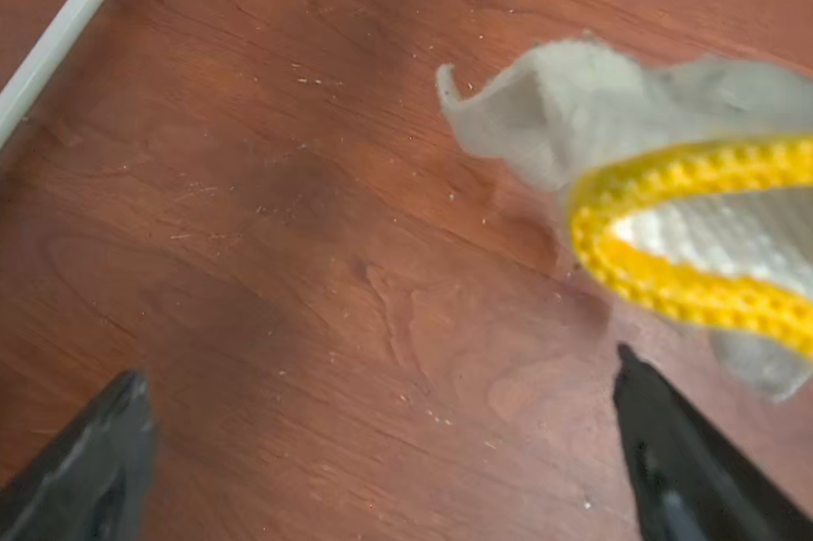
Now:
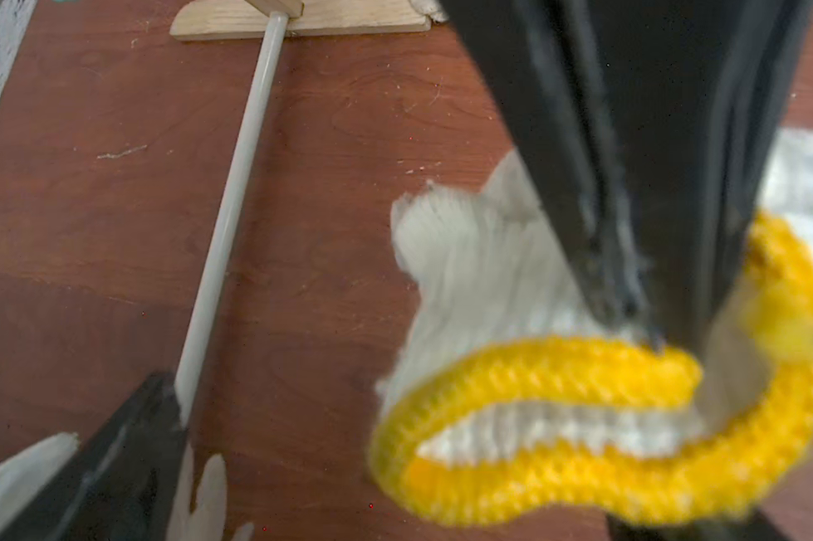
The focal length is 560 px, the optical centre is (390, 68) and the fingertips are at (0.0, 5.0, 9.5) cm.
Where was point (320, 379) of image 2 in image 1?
[110, 284]
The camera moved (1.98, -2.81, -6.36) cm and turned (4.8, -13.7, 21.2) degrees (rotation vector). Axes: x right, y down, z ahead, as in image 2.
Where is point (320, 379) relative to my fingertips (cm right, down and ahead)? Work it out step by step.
Match in image 1: (110, 284)
Lens distortion: small, but non-square pixels can throw off triangulation
Depth by eye ≈ 33.1 cm
Right of the camera ≈ -4.2 cm
Down from the camera ≈ 17.2 cm
From the fingertips = (right, down, depth) - fingertips = (-4.2, 17.2, 33.1) - (0.0, 5.0, 9.5) = (-4.2, 12.2, 23.6) cm
Between the fingers? no
